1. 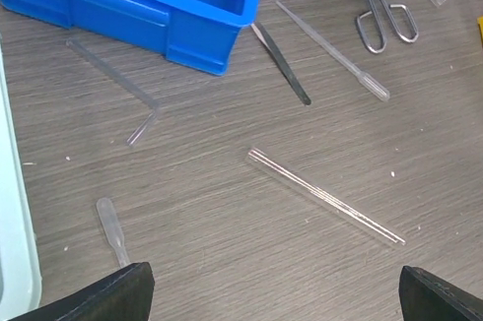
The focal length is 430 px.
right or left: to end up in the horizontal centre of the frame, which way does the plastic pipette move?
left
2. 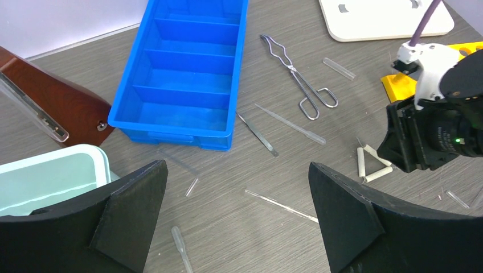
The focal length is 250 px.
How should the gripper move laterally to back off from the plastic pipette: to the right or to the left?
left
